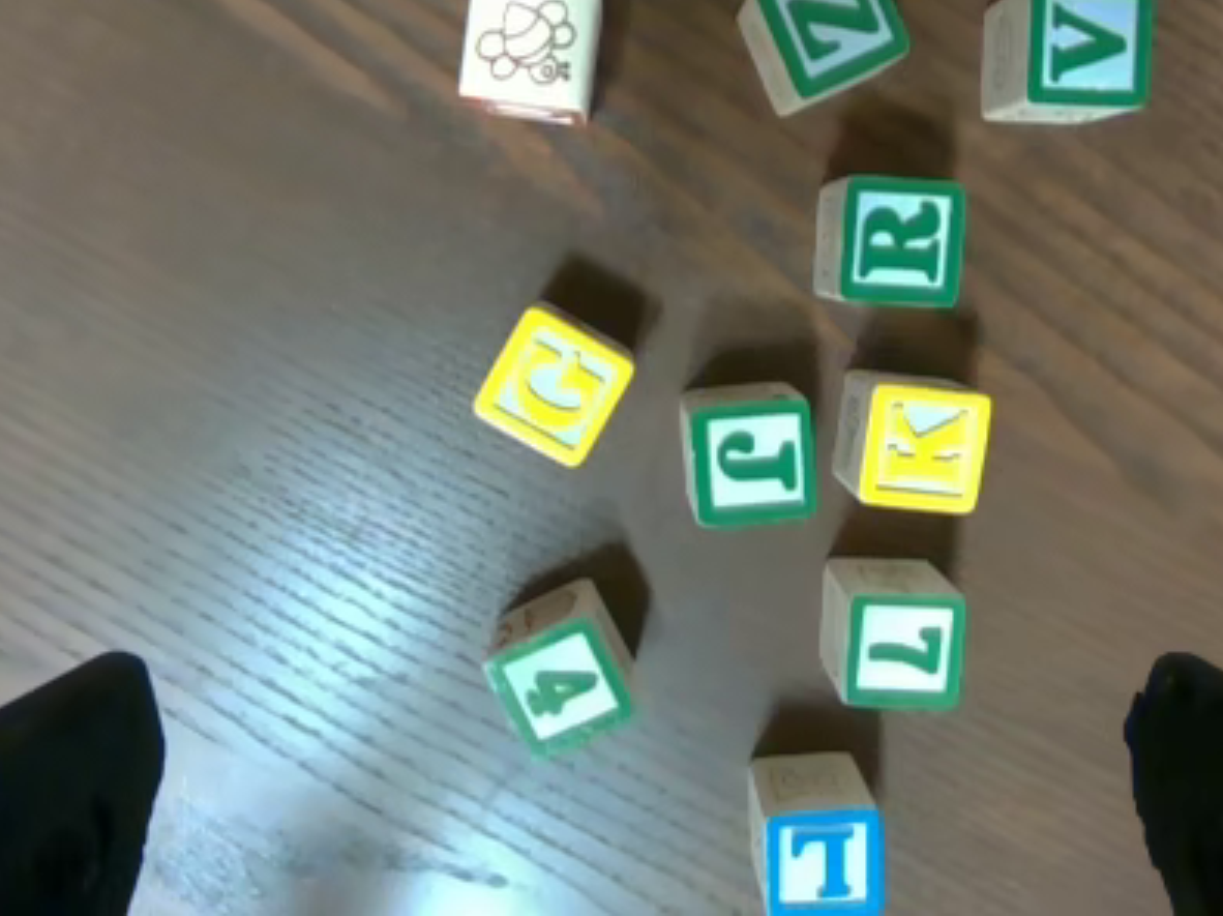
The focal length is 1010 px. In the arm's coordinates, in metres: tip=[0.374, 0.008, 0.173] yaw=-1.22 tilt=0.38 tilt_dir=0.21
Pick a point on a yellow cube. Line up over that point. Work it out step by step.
Yellow cube: pixel (557, 383)
Spot straight below the gripper: (598, 447)
Offset right in the image ~ -0.010 m
Offset up in the image ~ 0.016 m
Image right, in the arm's axes = (cos(yaw), sin(yaw)) = (cos(-1.22), sin(-1.22)) = (0.344, -0.939)
Image up, in the arm's axes = (-sin(yaw), cos(yaw)) = (0.939, 0.344)
Move = offset right * image right + offset up * image up = -0.010 * (0.344, -0.939) + 0.016 * (0.939, 0.344) = (0.012, 0.015) m
New position = tip + move = (0.374, 0.008) + (0.012, 0.015) = (0.386, 0.023) m
Distance to move = sqrt(0.012**2 + 0.015**2) = 0.019 m
Lined up already (within 0.02 m)? 0.019 < 0.02, so yes
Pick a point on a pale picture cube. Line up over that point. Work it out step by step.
Pale picture cube: pixel (538, 10)
Spot straight below the gripper: (598, 447)
Offset right in the image ~ -0.014 m
Offset up in the image ~ 0.103 m
Image right, in the arm's axes = (cos(yaw), sin(yaw)) = (cos(-1.22), sin(-1.22)) = (0.344, -0.939)
Image up, in the arm's axes = (-sin(yaw), cos(yaw)) = (0.939, 0.344)
Move = offset right * image right + offset up * image up = -0.014 * (0.344, -0.939) + 0.103 * (0.939, 0.344) = (0.092, 0.049) m
New position = tip + move = (0.374, 0.008) + (0.092, 0.049) = (0.466, 0.057) m
Distance to move = sqrt(0.092**2 + 0.049**2) = 0.104 m
Lined up already (within 0.02 m)? 0.104 >= 0.02, so no
